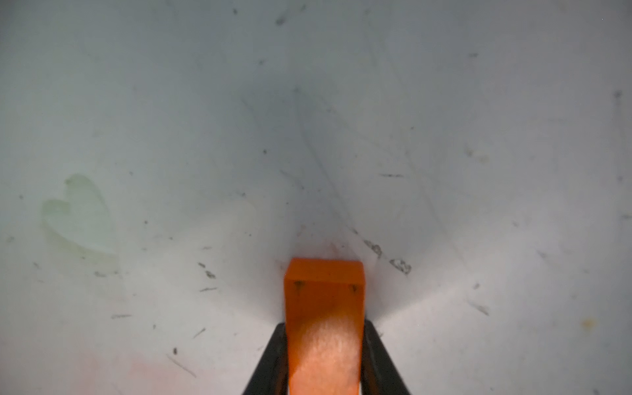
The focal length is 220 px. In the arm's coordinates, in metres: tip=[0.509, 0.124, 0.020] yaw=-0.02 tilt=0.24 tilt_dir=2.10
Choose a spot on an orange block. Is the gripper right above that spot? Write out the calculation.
Orange block: pixel (323, 285)
Going straight down, the gripper lands at: (320, 331)
Error right in the image: about 0.002 m
Error up in the image: about 0.030 m
Image right, in the arm's axes = (cos(yaw), sin(yaw)) = (cos(-0.02), sin(-0.02)) = (1.000, -0.020)
Image up, in the arm's axes = (-sin(yaw), cos(yaw)) = (0.020, 1.000)
Move = error right * image right + error up * image up = 0.002 * (1.000, -0.020) + 0.030 * (0.020, 1.000) = (0.003, 0.030) m
Target = tip + move = (0.509, 0.124) + (0.003, 0.030) = (0.512, 0.154) m
Distance to move = sqrt(0.003^2 + 0.030^2) = 0.030 m
Lined up (within 0.02 m)? 0.030 >= 0.02, so no
